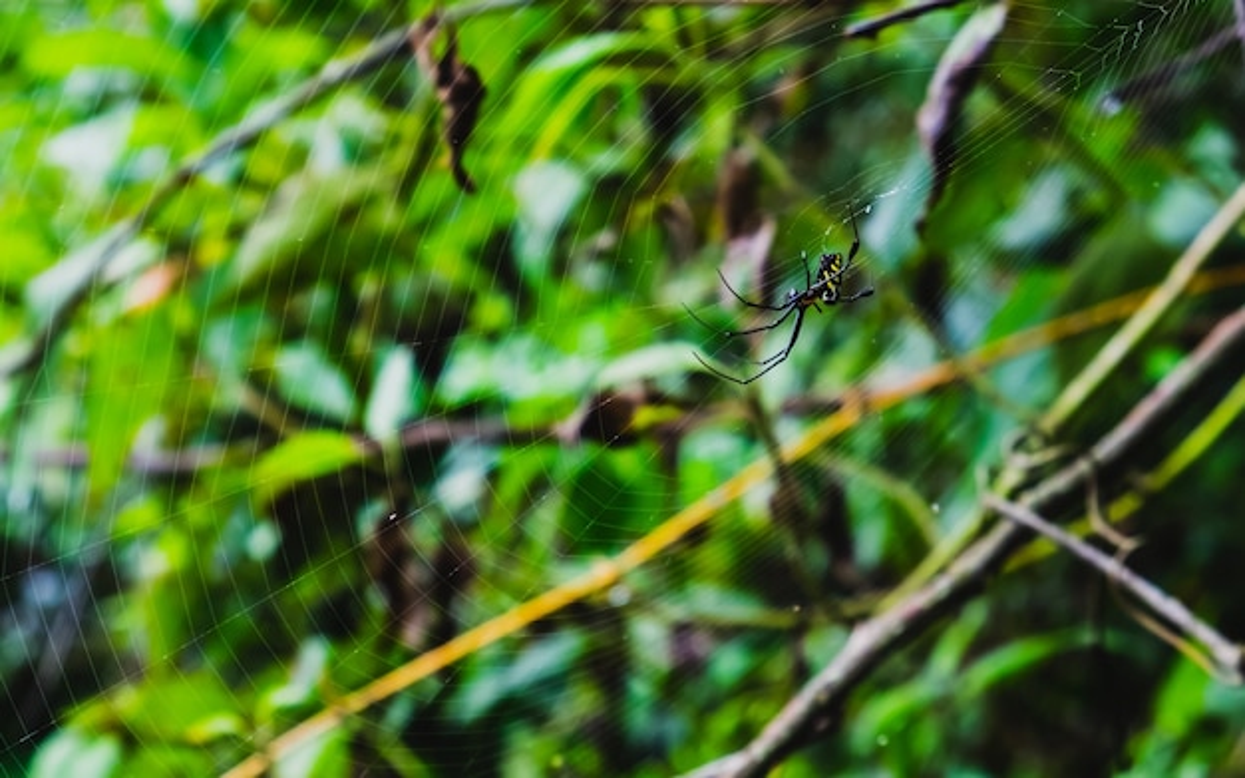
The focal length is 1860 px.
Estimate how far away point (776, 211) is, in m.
1.278
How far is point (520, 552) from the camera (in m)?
1.314
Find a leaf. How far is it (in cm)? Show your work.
Position in the image: (126, 390)
Endpoints: (92, 494), (158, 309)
Span in the image = sqrt((158 - 92)^2 + (494 - 309)^2) = 196 px
Real span: about 12.7 cm
Distance = focal length * real span / span in the image = 1860 * 12.7 / 196 = 120.5 cm
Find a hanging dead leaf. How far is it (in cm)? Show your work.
Position in the image: (450, 92)
Endpoints: (432, 14), (474, 192)
Span in the image = sqrt((474 - 432)^2 + (192 - 14)^2) = 183 px
Real span: about 10.9 cm
Distance = focal length * real span / span in the image = 1860 * 10.9 / 183 = 110.8 cm
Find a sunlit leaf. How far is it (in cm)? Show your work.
Position in the image: (301, 462)
Endpoints: (251, 482), (355, 440)
Span in the image = sqrt((355 - 251)^2 + (482 - 440)^2) = 112 px
Real span: about 7.4 cm
Distance = focal length * real span / span in the image = 1860 * 7.4 / 112 = 122.9 cm
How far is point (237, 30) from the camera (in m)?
1.200
